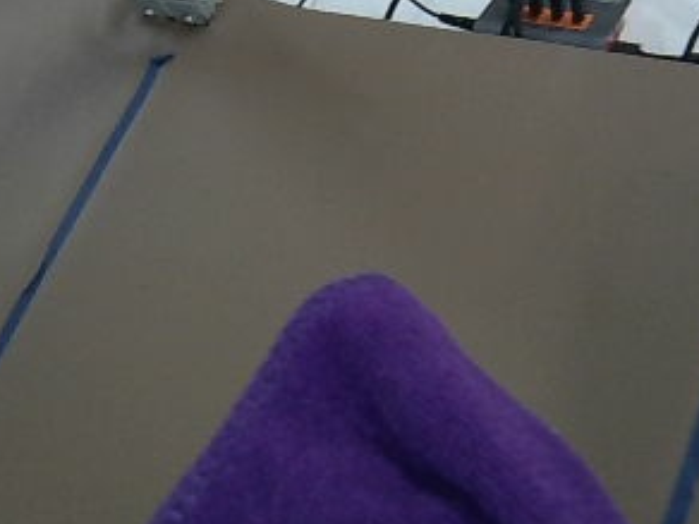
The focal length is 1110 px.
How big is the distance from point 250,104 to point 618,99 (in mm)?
228

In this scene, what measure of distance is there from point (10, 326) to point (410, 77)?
0.936 ft

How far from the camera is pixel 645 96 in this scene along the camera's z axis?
1.991ft

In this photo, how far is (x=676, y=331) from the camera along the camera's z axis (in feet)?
1.76

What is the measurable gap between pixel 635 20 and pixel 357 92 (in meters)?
0.22

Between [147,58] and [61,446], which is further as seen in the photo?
[147,58]

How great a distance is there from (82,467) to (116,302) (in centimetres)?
10.1

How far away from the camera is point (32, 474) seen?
61.6 cm

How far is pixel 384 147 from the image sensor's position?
64.7 cm

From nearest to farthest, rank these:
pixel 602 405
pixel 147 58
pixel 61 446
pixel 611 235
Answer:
pixel 602 405 < pixel 611 235 < pixel 61 446 < pixel 147 58

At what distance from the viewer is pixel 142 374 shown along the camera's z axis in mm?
625

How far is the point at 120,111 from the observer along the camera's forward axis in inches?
28.70

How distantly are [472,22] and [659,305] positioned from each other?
321 mm

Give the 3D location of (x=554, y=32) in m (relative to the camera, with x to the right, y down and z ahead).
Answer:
(0.132, -0.149, 0.716)

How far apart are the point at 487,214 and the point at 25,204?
0.31 m

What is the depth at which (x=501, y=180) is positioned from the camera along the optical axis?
0.61 m

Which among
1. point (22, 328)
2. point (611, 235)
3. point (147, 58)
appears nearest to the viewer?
point (611, 235)

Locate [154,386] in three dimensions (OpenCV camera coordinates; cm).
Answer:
(-10.9, 7.0, 61.8)

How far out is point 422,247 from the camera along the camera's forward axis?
1.990 ft

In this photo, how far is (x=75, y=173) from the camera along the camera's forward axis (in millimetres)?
716

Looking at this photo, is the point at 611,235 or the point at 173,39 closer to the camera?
the point at 611,235

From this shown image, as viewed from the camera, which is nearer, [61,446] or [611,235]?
[611,235]

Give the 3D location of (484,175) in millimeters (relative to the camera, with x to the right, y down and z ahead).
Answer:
(75, -48, 616)
